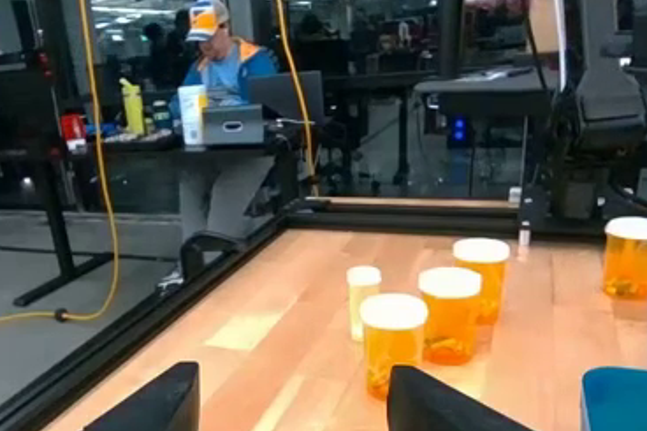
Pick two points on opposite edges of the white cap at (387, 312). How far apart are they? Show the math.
True size ≈ 4.5 cm
Edges: (361, 312), (428, 312)
Apparent size = 428 - 361 = 67 px
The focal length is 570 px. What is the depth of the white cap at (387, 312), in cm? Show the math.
Depth = focal length * true size / apparent size = 570 * 4.5 / 67 = 38.3 cm
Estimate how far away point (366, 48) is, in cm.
297.7
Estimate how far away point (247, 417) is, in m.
0.400
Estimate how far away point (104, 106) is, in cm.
258.4
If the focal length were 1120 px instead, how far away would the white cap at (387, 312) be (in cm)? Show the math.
Depth = focal length * true size / apparent size = 1120 * 4.5 / 67 = 75.2 cm
